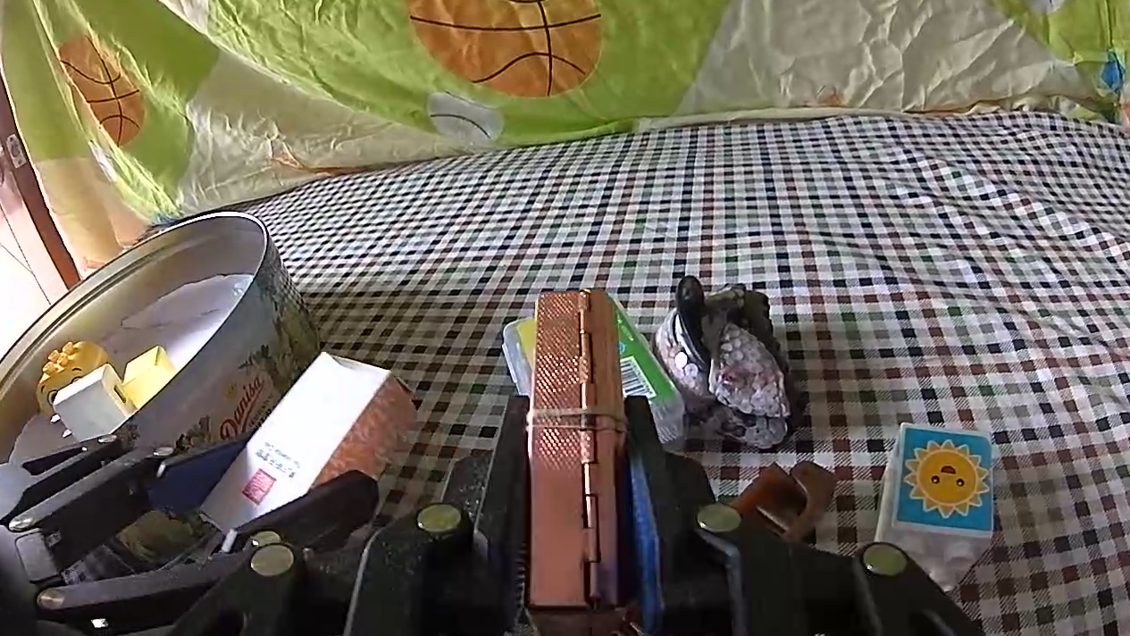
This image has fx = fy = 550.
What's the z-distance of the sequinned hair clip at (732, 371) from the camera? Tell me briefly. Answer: It's roughly 177 millimeters from the lens.
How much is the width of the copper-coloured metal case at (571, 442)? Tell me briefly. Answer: I'd put it at 17 millimeters.
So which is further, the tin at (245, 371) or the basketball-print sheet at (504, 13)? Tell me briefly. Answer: That's the basketball-print sheet.
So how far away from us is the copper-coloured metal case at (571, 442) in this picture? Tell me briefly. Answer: About 99 millimeters.
